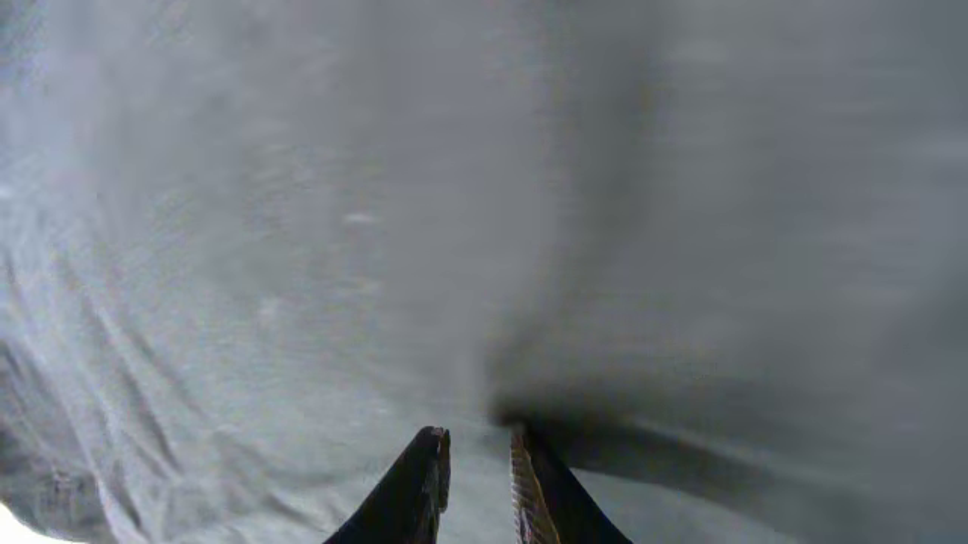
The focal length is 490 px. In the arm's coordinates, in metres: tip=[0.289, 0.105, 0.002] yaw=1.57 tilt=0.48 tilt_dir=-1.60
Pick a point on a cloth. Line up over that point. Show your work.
Cloth: pixel (303, 227)
Going straight down, the gripper lands at: (511, 404)
Offset right in the image ~ -0.057 m
Offset up in the image ~ 0.032 m
Image right, in the arm's axes = (cos(yaw), sin(yaw)) = (cos(1.57), sin(1.57)) = (0.001, 1.000)
Image up, in the arm's axes = (-sin(yaw), cos(yaw)) = (-1.000, 0.001)
Move = offset right * image right + offset up * image up = -0.057 * (0.001, 1.000) + 0.032 * (-1.000, 0.001) = (-0.032, -0.057) m
Target = tip + move = (0.289, 0.105) + (-0.032, -0.057) = (0.257, 0.048) m
Length of the move = sqrt((-0.032)**2 + (-0.057)**2) = 0.065 m
Lined up already (within 0.02 m)? 0.065 >= 0.02, so no
